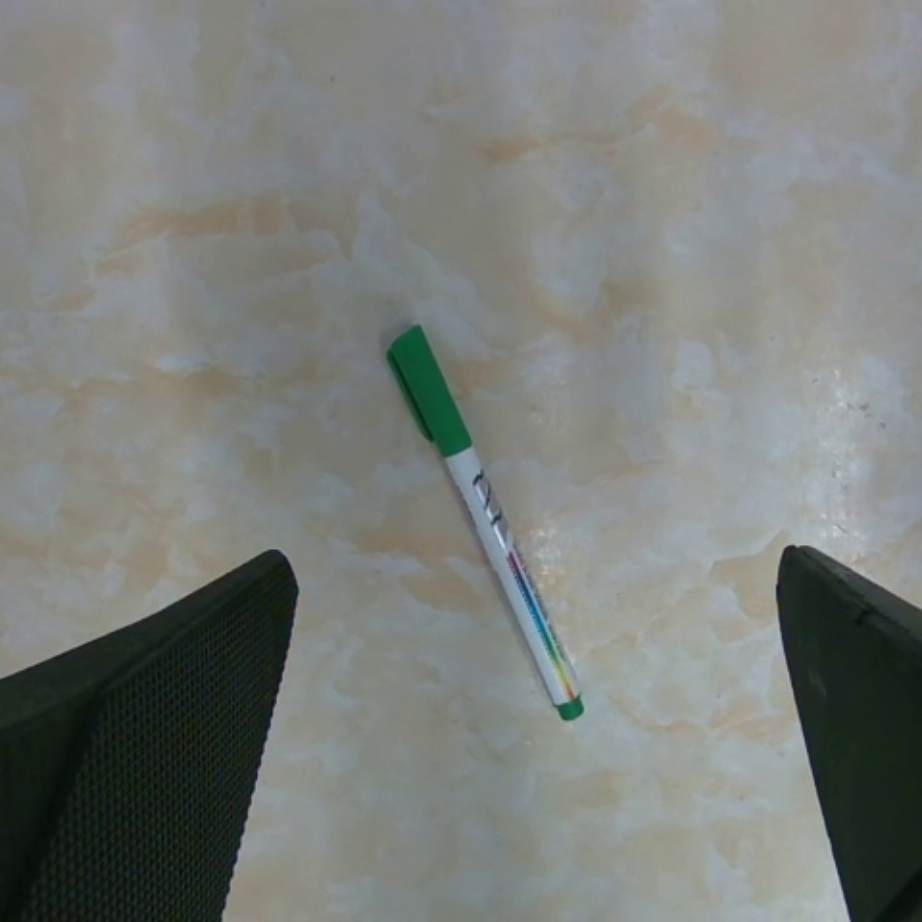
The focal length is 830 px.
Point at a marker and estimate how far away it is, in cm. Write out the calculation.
Position in the image: (412, 360)
Edge pixels: (401, 334), (570, 719)
Span in the image = √((570 − 401)² + (719 − 334)²) = 420 px
Real span ≈ 14.0 cm
Depth = focal length × real span ÷ span in the image = 830 × 14.0 ÷ 420 = 27.7 cm
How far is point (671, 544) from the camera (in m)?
0.286
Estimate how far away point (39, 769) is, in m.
0.072
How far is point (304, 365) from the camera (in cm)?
26.9
